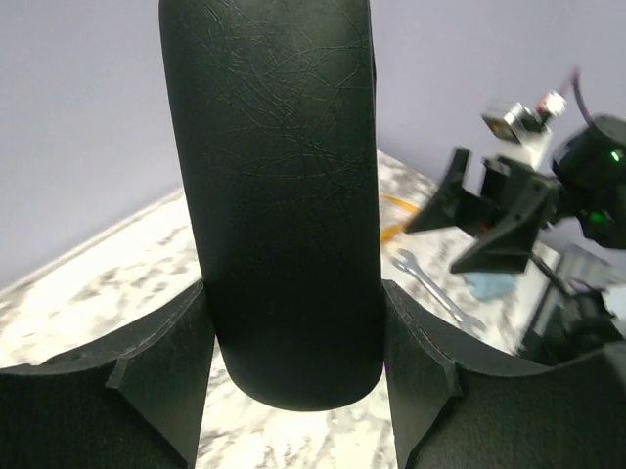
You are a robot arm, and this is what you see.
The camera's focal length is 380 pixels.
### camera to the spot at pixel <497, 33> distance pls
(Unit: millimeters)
738

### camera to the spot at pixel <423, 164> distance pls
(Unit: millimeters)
1000

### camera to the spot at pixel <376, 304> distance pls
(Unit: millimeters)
128

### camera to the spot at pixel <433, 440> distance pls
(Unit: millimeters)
79

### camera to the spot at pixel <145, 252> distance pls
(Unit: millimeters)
718

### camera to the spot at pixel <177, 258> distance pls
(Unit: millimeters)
720

